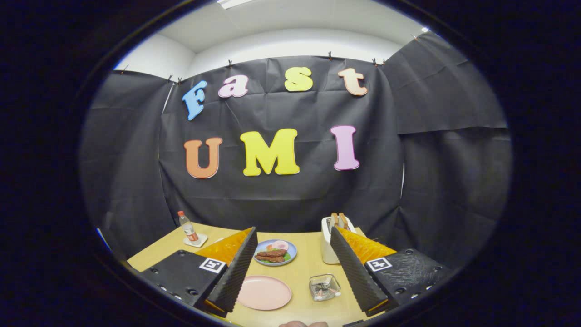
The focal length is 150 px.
Where along the depth axis is the white toaster located at (327, 247), counting from the camera? Answer: That's 17.0 inches.
Where along the depth axis is the spot at pixel (258, 129), counting from the camera? Answer: That's 32.7 inches.
Where along the depth axis is the tan wooden table located at (308, 263), counting from the camera? Answer: That's 18.2 inches.
Where along the depth axis is the spot at pixel (386, 85), counting from the camera? Answer: That's 27.8 inches.
Where along the depth axis is the spot at pixel (360, 218), counting from the camera? Answer: That's 32.6 inches.
Where along the depth axis is the spot at pixel (260, 179), counting from the camera? Answer: That's 33.0 inches.
